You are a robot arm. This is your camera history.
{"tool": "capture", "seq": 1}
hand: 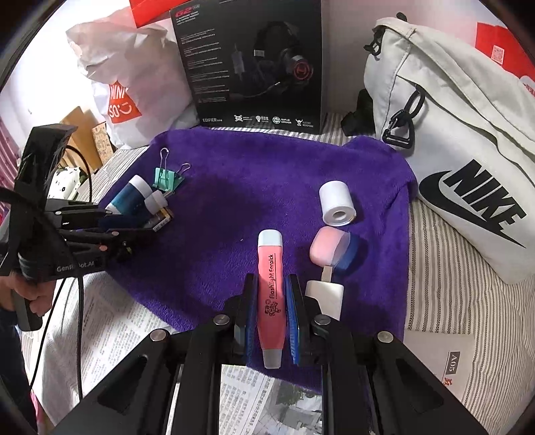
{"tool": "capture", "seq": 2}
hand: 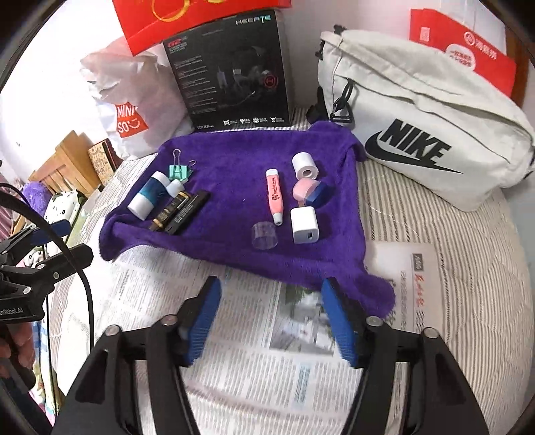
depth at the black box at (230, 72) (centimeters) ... 28
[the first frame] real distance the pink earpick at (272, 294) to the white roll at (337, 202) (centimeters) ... 9
